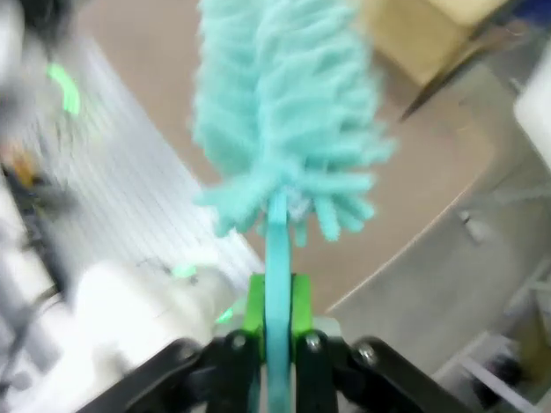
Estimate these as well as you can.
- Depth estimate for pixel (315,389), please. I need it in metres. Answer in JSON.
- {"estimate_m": 0.082}
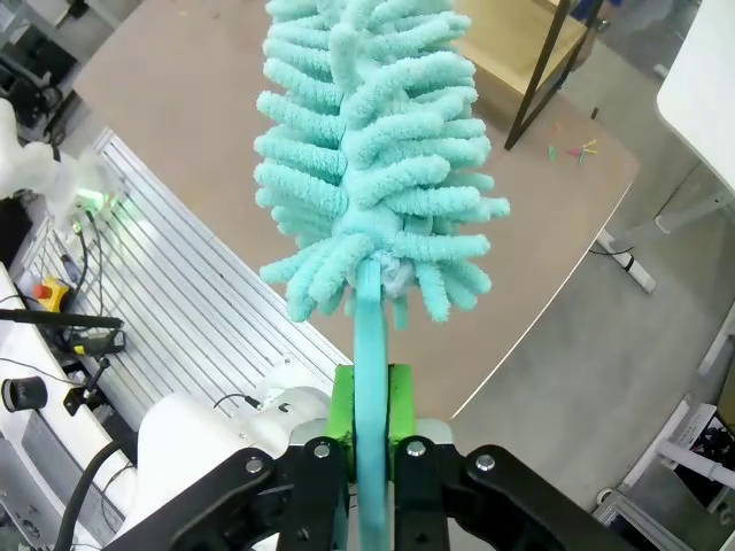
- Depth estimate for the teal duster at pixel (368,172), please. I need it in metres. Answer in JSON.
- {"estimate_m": 0.120}
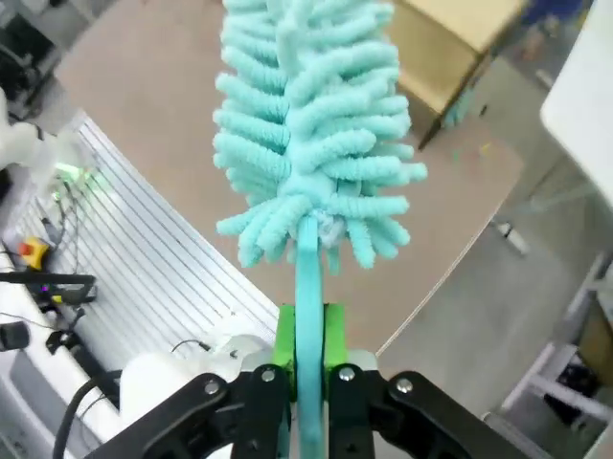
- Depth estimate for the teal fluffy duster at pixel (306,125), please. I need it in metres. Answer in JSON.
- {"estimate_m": 0.116}
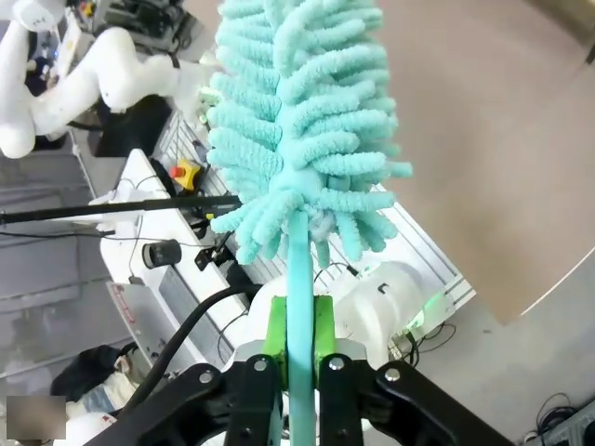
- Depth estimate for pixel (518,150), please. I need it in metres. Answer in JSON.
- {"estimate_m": 0.448}
